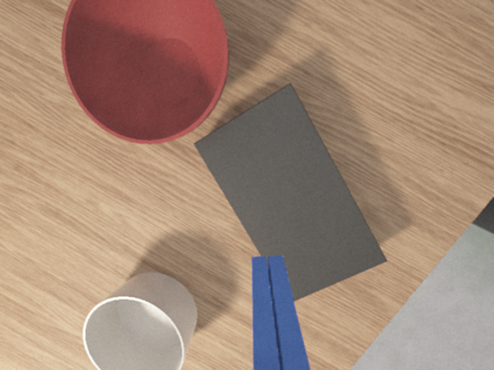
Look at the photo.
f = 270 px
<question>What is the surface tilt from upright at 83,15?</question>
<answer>13°</answer>
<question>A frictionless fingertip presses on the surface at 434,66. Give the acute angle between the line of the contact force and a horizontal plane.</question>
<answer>90°</answer>
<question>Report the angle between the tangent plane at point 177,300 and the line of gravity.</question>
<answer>4°</answer>
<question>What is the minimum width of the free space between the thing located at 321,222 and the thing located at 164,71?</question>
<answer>0.013 m</answer>
